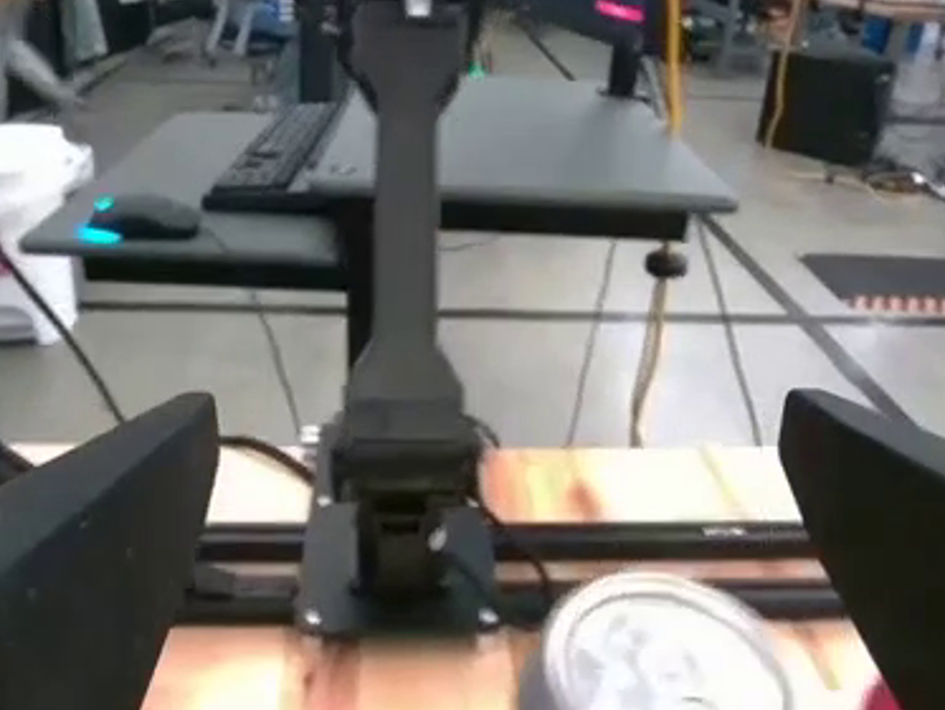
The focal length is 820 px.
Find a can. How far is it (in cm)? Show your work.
Location: (654, 655)
Edges: (535, 650), (773, 650)
Apparent span = 773 − 535 = 238 px
Real span ≈ 5.4 cm
Depth = focal length × real span / apparent span = 820 × 5.4 / 238 = 18.6 cm
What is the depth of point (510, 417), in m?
2.131
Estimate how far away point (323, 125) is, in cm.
121.8
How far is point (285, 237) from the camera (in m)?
0.907
